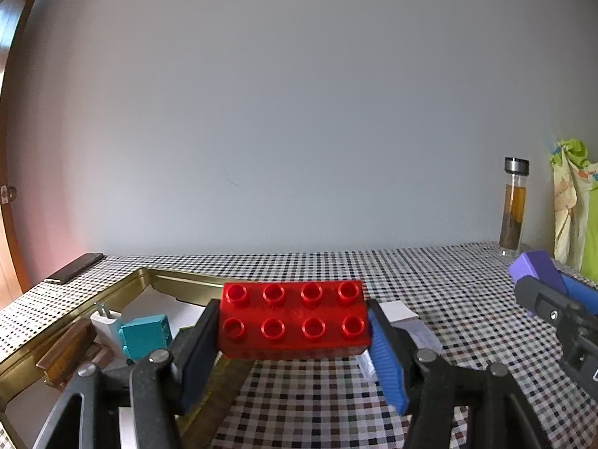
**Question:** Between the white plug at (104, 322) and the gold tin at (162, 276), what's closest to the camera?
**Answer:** the white plug

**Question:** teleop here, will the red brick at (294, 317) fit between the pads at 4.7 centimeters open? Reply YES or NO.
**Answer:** YES

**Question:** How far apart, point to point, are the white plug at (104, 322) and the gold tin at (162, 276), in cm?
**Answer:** about 12.6 centimeters

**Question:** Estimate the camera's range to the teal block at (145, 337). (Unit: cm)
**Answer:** about 18.7 centimeters

